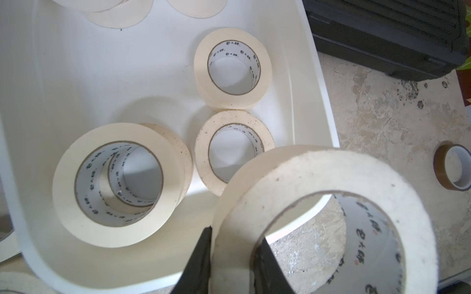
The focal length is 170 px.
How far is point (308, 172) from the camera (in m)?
0.07
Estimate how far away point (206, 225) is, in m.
0.23
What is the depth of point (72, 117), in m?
0.21
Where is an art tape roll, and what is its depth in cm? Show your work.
Location: (231, 43)
Endpoints: (231, 28), (235, 109)
Span in pixels = √((235 - 231)² + (109 - 28)²) = 81 px
True span ≈ 11.6 cm
Distance from the camera = focal length · true span / span in pixels = 170 · 11.6 / 81 = 24.3 cm
